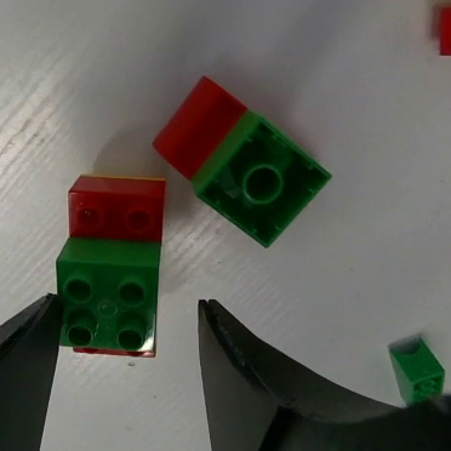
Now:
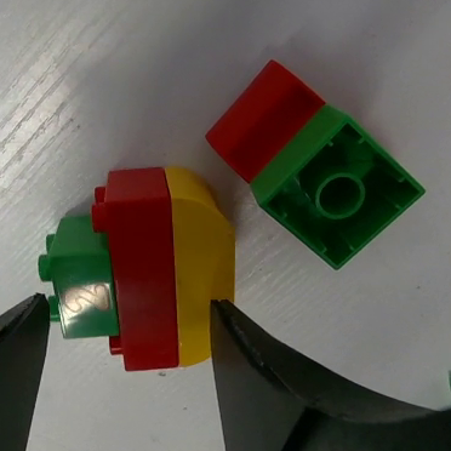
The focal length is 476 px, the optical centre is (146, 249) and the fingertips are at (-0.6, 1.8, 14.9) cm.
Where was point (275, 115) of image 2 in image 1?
[207, 121]
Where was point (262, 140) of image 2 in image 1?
[198, 142]
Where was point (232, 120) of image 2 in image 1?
[172, 128]
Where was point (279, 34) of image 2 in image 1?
[210, 55]
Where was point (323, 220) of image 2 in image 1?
[252, 206]
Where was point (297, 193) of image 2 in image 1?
[231, 186]
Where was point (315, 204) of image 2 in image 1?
[243, 192]
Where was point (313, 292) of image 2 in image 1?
[258, 278]
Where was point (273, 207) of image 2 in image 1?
[208, 197]
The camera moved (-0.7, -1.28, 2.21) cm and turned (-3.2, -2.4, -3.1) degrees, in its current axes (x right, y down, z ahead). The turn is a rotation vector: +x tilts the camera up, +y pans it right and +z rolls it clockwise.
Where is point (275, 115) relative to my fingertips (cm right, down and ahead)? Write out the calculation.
Match in image 1: (207, 121)
Lens distortion: small
Without the rotation = (207, 121) rotated by (3.2, 2.4, 3.1) degrees = (236, 95)
Shift in x = 236 - 275 = -39 px
Pixels from centre = 236 - 146 = 90 px
Depth = (focal length · move right - pixels from centre · move ahead) / shift = (476 · (-0.7) - 90 · 2.21) / (-39) = (-333.2 - 198.9) / (-39) = -532.1 / (-39) = 13.6 cm
Right of the camera = (x - centre x) · depth / focal length = (275 - 146) · 13.6 / 476 = 3.7 cm
Down from the camera = (y - centre y) · depth / focal length = (115 - 249) · 13.6 / 476 = -3.8 cm
Offset = (right, down, depth) - fingertips = (3.7, -3.8, 13.6) - (-0.6, 1.8, 14.9) = (4.3, -5.6, -1.3) cm
Between the fingers? no
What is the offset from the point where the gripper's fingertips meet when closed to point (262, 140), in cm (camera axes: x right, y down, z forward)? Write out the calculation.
Match in image 1: (198, 142)
Lens distortion: small
Without the rotation = (198, 142) rotated by (3.2, 2.4, 3.1) degrees = (226, 117)
Shift in x = 226 - 262 = -36 px
Pixels from centre = 226 - 146 = 80 px
Depth = (focal length · move right - pixels from centre · move ahead) / shift = (476 · (-0.7) - 80 · 2.21) / (-36) = (-333.2 - 176.8) / (-36) = -510 / (-36) = 14.2 cm
Right of the camera = (x - centre x) · depth / focal length = (262 - 146) · 14.2 / 476 = 3.5 cm
Down from the camera = (y - centre y) · depth / focal length = (140 - 249) · 14.2 / 476 = -3.3 cm
Offset = (right, down, depth) - fingertips = (3.5, -3.3, 14.2) - (-0.6, 1.8, 14.9) = (4.1, -5.1, -0.7) cm
Between the fingers? no
